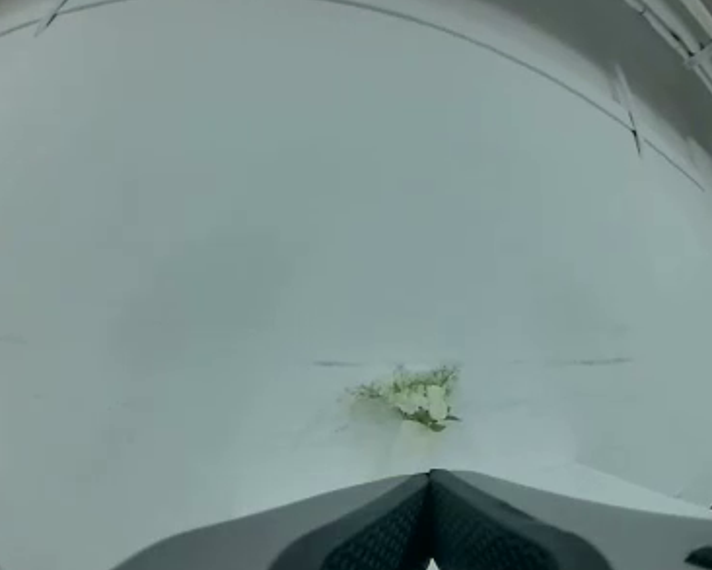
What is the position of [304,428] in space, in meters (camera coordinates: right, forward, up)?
(-0.113, 0.558, -0.283)

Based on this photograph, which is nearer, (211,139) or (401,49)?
(211,139)

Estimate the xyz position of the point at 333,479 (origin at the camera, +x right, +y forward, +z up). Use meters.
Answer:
(-0.063, 0.537, -0.393)

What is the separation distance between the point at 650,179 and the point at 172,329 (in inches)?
72.59

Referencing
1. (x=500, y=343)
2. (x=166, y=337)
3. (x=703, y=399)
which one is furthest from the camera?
(x=703, y=399)

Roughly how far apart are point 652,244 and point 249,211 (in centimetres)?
143.9

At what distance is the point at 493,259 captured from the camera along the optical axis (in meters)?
0.69

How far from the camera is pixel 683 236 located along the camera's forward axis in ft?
2.92

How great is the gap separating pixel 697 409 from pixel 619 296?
887 mm

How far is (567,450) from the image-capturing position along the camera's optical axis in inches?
23.65

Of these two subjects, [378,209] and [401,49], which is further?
[401,49]

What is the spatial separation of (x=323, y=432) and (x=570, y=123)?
131.3 centimetres

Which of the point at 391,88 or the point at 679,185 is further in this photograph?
the point at 679,185

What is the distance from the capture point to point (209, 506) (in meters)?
0.50

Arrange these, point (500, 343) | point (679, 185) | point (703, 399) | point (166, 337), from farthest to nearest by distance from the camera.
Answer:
point (679, 185) > point (703, 399) > point (500, 343) > point (166, 337)

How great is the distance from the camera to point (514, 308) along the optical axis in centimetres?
67.0

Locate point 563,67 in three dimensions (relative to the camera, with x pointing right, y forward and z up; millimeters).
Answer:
(862, 977, 1049)

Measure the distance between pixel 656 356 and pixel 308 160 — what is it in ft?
4.42

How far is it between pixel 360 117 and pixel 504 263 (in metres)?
0.53

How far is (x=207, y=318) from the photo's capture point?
587mm

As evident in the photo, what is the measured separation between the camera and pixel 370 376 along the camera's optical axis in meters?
0.60

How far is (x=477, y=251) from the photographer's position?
68.7cm

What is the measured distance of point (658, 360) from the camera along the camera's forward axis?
71.4cm
